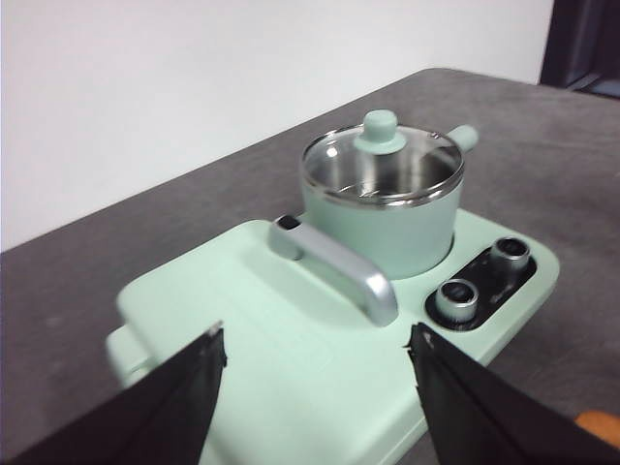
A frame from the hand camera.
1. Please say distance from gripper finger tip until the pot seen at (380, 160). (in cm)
31.8 cm
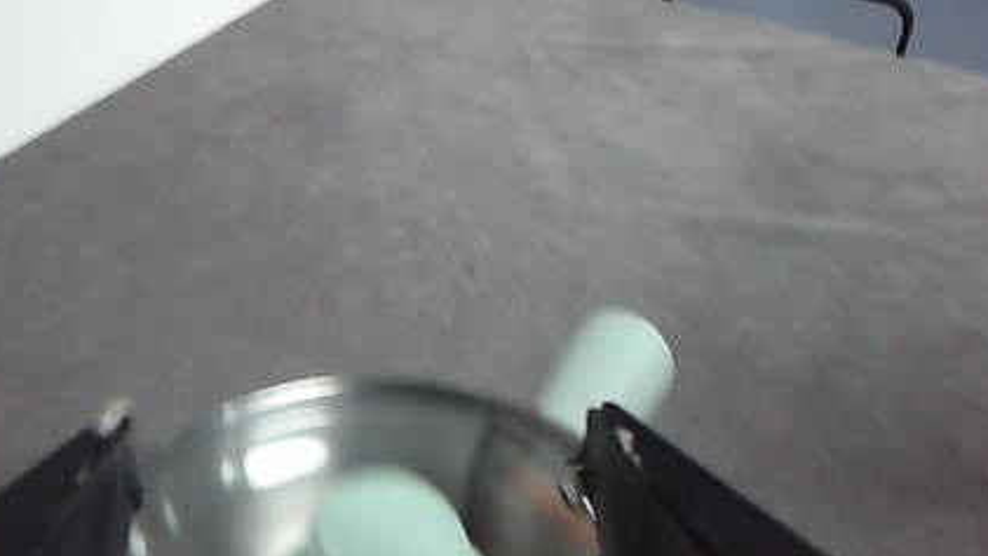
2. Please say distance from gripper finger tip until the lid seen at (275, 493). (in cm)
16.2 cm
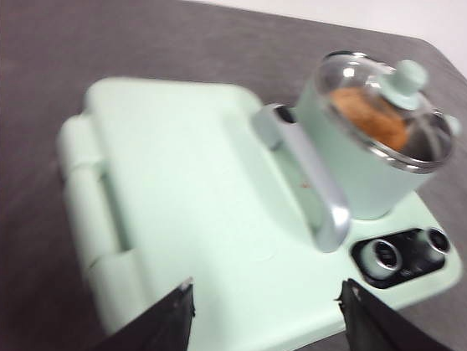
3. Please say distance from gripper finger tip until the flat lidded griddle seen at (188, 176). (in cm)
19.3 cm
